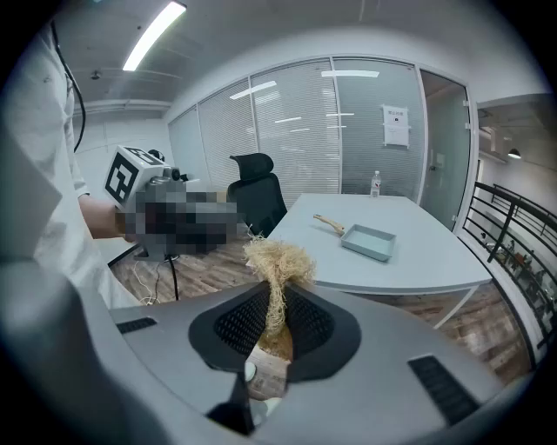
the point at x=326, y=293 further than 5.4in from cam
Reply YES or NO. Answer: NO
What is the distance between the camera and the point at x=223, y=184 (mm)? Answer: 2030mm
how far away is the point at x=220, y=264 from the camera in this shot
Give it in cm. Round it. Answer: 146cm
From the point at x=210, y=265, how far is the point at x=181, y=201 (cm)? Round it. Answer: 162cm
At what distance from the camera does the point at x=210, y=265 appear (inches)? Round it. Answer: 57in
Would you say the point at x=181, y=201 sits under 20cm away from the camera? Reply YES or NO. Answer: YES
